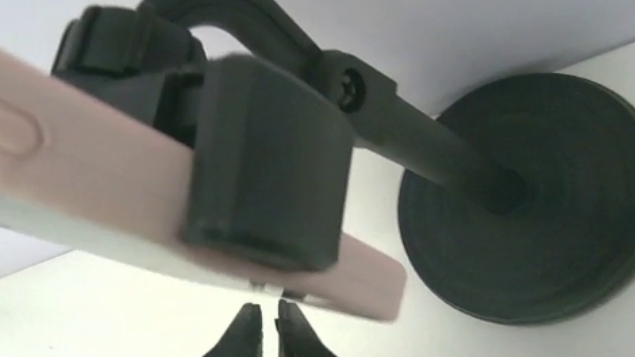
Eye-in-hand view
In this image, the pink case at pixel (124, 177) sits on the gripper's left.
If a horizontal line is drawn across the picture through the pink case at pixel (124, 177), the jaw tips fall below it.
